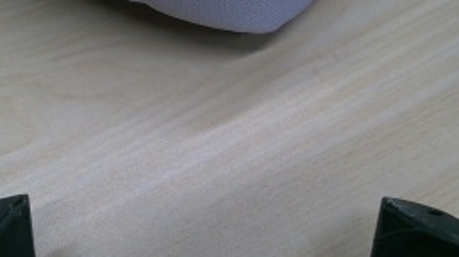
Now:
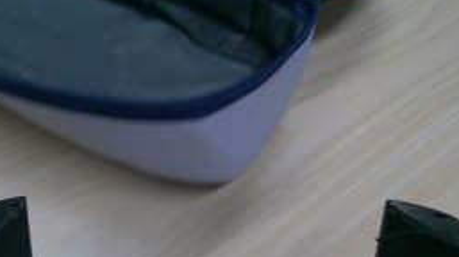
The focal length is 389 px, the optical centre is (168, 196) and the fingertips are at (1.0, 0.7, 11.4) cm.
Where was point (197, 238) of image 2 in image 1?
[220, 102]
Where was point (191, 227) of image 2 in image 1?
[215, 90]
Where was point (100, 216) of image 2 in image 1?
[109, 72]
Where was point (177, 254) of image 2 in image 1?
[196, 116]
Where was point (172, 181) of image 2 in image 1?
[200, 34]
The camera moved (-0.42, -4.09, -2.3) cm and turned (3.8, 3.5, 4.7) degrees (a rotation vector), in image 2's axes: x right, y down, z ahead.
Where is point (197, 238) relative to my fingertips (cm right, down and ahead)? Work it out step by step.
In image 1: (220, 102)
Lens distortion: small
With the camera's turn undone = (220, 102) rotated by (-3.8, -3.5, -4.7) degrees = (189, 126)
Parallax in y = 126 - 238 = -112 px
Pixels from centre = 126 - 196 = -70 px
Depth = (focal length * move down - pixels from centre * move ahead) / parallax = (389 * (-4.09) - (-70) * (-2.3)) / (-112) = (-1591.01 - 161) / (-112) = -1752.01 / (-112) = 15.6 cm
Right of the camera = (x - centre x) * depth / focal length = (197 - 168) * 15.6 / 389 = 1.2 cm
Down from the camera = (y - centre y) * depth / focal length = (238 - 196) * 15.6 / 389 = 1.7 cm
From the fingertips = (right, down, depth) - fingertips = (1.2, 1.7, 15.6) - (1.0, 0.7, 11.4) = (0.2, 1.0, 4.2) cm
Is that point where the fingertips would close? no
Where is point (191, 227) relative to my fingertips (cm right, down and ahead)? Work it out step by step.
In image 1: (215, 90)
Lens distortion: small
With the camera's turn undone = (215, 90) rotated by (-3.8, -3.5, -4.7) degrees = (183, 115)
Parallax in y = 115 - 227 = -112 px
Pixels from centre = 115 - 196 = -81 px
Depth = (focal length * move down - pixels from centre * move ahead) / parallax = (389 * (-4.09) - (-81) * (-2.3)) / (-112) = (-1591.01 - 186.3) / (-112) = -1777.31 / (-112) = 15.9 cm
Right of the camera = (x - centre x) * depth / focal length = (191 - 168) * 15.9 / 389 = 0.9 cm
Down from the camera = (y - centre y) * depth / focal length = (227 - 196) * 15.9 / 389 = 1.3 cm
From the fingertips = (right, down, depth) - fingertips = (0.9, 1.3, 15.9) - (1.0, 0.7, 11.4) = (-0.1, 0.6, 4.5) cm
Is that point where the fingertips would close? no
